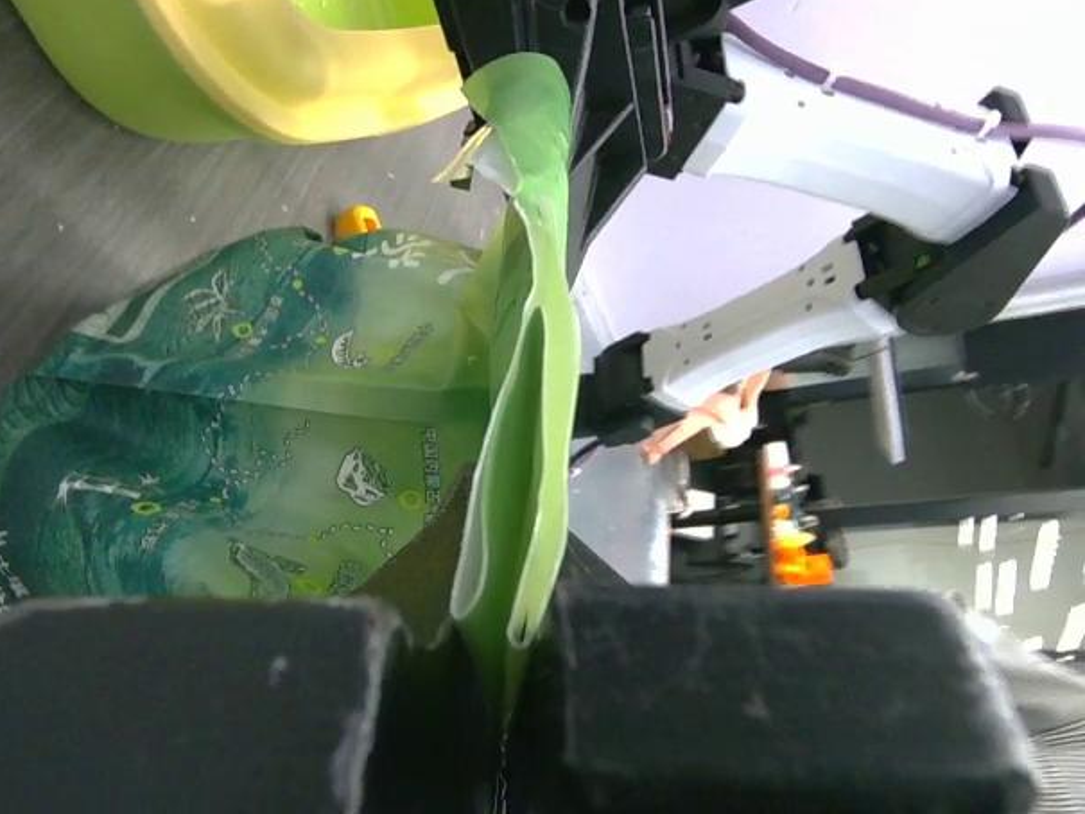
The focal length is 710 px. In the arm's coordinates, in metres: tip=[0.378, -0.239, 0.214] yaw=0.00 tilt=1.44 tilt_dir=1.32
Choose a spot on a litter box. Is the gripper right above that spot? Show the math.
Litter box: pixel (190, 47)
Going straight down, the gripper lands at: (306, 501)
Gap right in the image ≈ -0.021 m
Gap up in the image ≈ 0.160 m
Image right, in the arm's axes = (cos(yaw), sin(yaw)) = (cos(0.00), sin(0.00)) = (1.000, 0.000)
Image up, in the arm's axes = (-sin(yaw), cos(yaw)) = (0.000, 1.000)
Move = gap right × image right + gap up × image up = -0.021 × (1.000, 0.000) + 0.160 × (0.000, 1.000) = (-0.021, 0.160) m
New position = tip + move = (0.378, -0.239) + (-0.021, 0.160) = (0.357, -0.079) m
Distance to move = √((-0.021)² + 0.160²) = 0.161 m
Lined up (within 0.02 m)? 0.161 ≥ 0.02, so no
